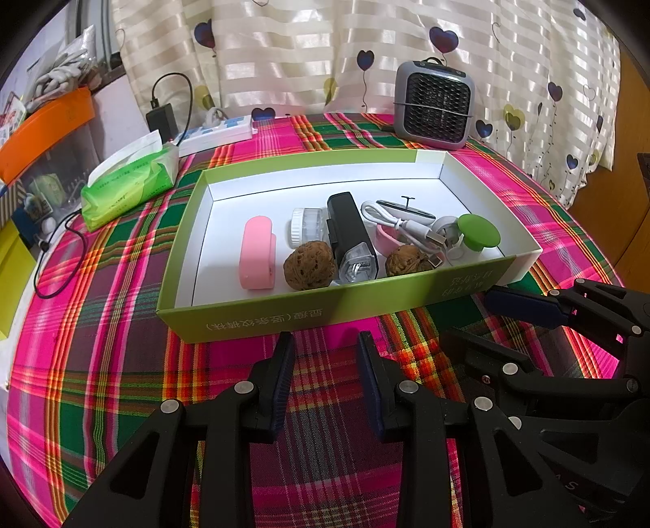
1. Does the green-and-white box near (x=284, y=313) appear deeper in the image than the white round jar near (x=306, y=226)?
No
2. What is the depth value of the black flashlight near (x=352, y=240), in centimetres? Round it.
14 centimetres
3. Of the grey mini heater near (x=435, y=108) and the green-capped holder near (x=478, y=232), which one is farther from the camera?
The grey mini heater
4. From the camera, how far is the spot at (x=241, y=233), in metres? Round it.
0.18 metres
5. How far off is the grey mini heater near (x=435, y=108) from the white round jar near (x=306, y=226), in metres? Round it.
0.28 metres
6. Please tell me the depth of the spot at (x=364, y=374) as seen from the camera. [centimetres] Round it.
9 centimetres
